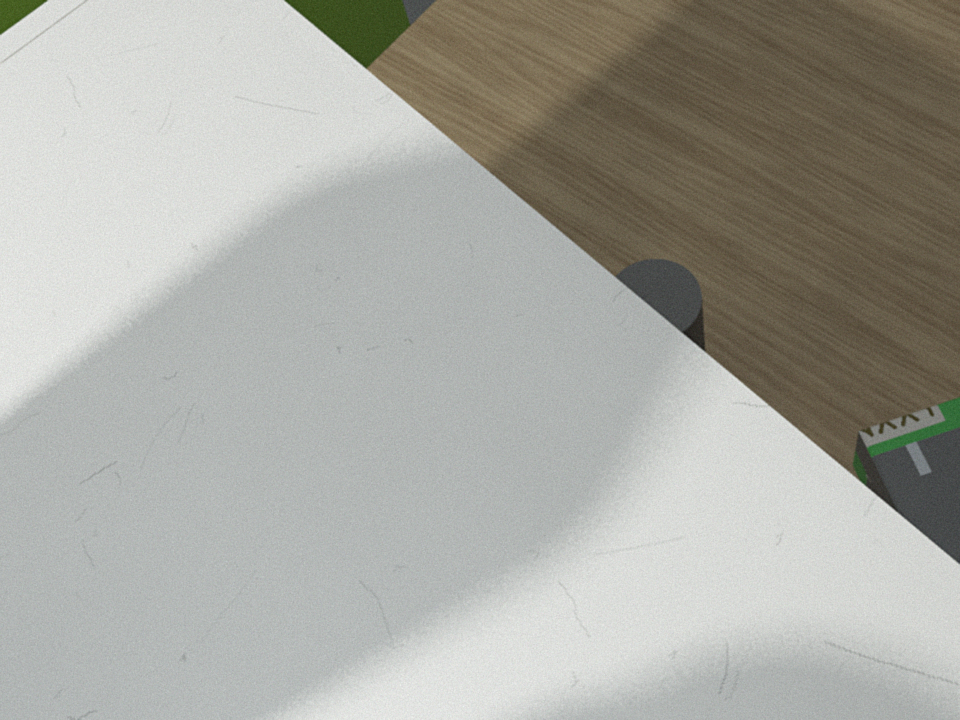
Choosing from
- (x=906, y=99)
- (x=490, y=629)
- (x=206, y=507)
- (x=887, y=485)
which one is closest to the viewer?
(x=490, y=629)

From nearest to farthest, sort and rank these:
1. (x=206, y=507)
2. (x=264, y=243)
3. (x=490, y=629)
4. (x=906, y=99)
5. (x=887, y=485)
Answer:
1. (x=490, y=629)
2. (x=206, y=507)
3. (x=264, y=243)
4. (x=887, y=485)
5. (x=906, y=99)

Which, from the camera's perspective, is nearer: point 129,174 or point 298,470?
point 298,470

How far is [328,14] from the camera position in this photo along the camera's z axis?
1059mm

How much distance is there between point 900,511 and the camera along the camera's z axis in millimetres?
414

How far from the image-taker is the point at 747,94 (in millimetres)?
543

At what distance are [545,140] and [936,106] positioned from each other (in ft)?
0.533

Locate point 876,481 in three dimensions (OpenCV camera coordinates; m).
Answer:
(0.134, 0.041, 0.429)

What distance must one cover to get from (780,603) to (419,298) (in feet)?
0.287

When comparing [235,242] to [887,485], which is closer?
[235,242]

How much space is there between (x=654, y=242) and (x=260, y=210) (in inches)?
11.13

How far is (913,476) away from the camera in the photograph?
1.373ft

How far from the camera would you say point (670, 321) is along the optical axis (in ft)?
1.484

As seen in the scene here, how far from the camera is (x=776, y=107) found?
537mm

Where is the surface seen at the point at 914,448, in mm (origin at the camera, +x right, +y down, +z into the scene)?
(145, 30, 423)

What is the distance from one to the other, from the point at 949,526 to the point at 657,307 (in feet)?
0.404

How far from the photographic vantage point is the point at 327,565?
0.719ft

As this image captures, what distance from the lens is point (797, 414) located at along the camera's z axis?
18.48 inches

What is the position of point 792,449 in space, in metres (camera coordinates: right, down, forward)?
(0.053, 0.015, 0.214)

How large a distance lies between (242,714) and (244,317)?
77 millimetres

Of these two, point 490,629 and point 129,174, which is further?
point 129,174

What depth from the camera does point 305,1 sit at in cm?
103.0
